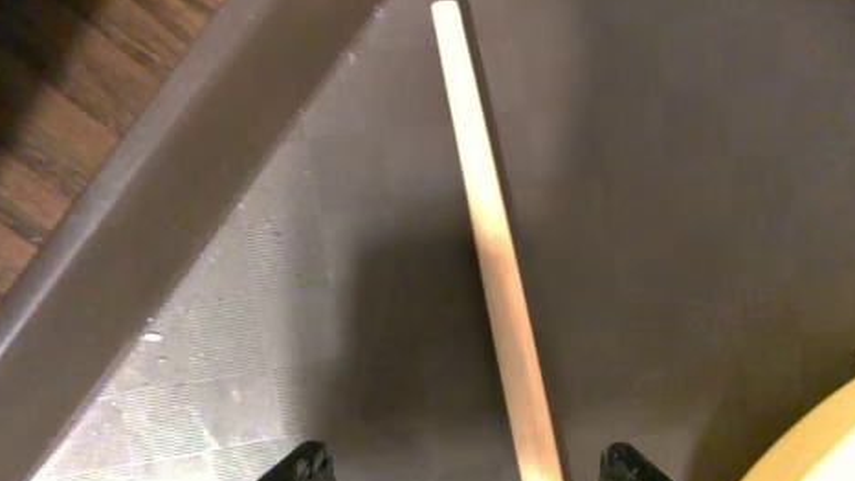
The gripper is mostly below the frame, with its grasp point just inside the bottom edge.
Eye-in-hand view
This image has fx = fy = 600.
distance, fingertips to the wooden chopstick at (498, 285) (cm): 3.3
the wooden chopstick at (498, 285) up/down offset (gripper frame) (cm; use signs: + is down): -2.3
